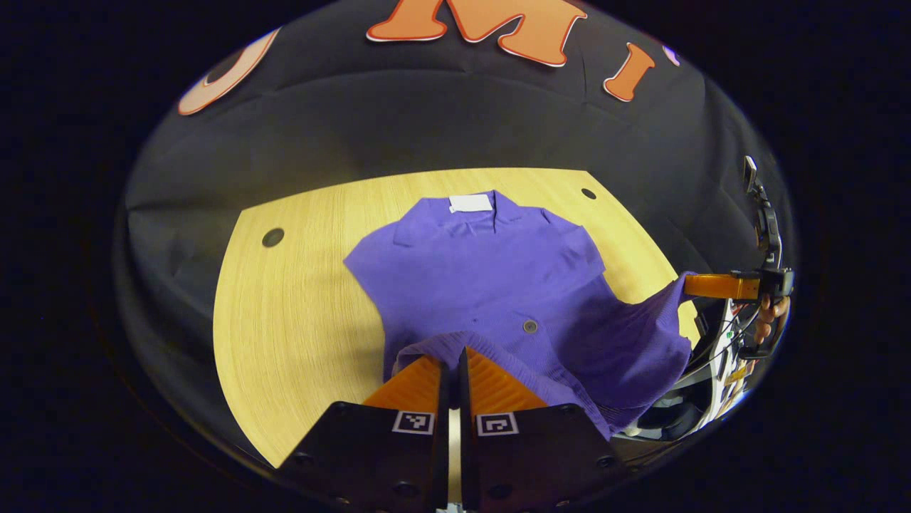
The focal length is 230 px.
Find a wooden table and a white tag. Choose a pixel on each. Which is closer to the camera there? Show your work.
Wooden table: at (299, 299), depth ≈ 33.8 cm
White tag: at (470, 203), depth ≈ 49.6 cm
Comparison: 33.8 < 49.6
Answer: wooden table
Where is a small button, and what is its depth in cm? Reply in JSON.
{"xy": [529, 326], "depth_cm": 35.0}
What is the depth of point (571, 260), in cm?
45.5
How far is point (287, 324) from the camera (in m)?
0.30
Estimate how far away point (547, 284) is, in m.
0.41
